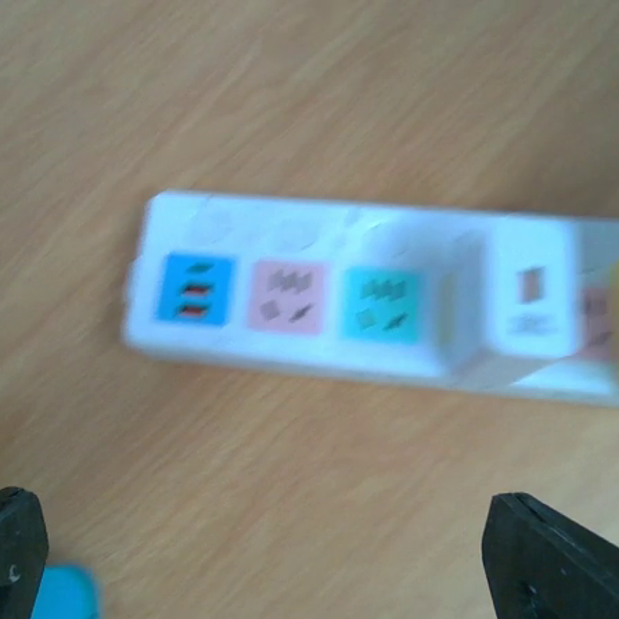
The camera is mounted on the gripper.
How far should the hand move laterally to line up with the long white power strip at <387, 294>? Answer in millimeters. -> That's 52 mm to the right.
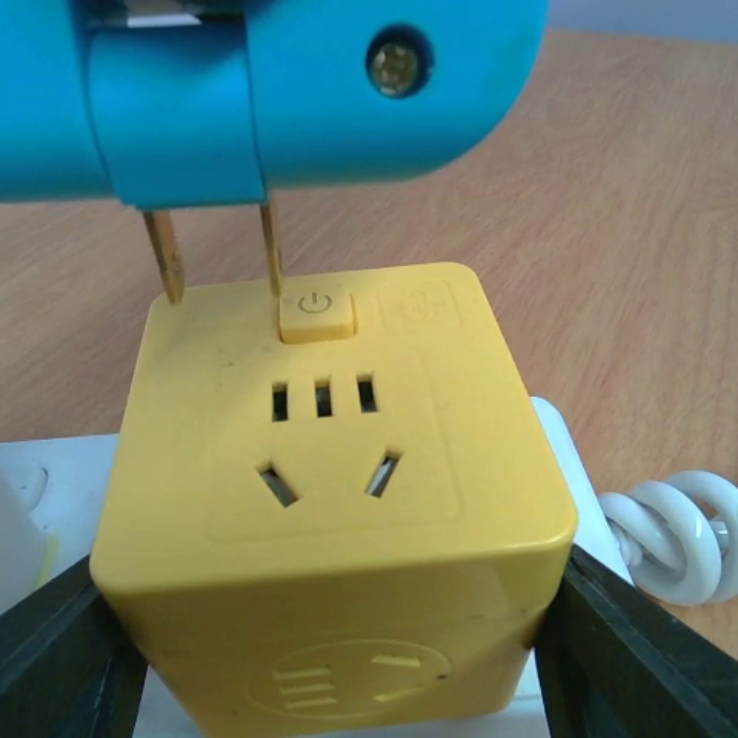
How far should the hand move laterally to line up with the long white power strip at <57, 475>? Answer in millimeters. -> That's 75 mm to the left.
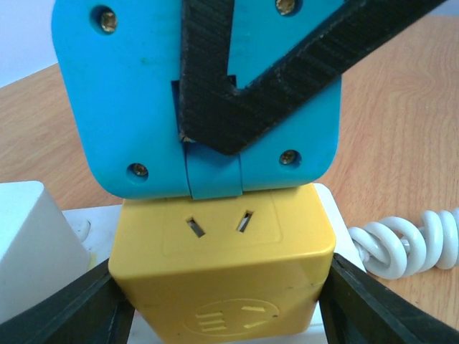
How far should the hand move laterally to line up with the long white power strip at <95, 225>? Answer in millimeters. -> That's 75 mm to the left.
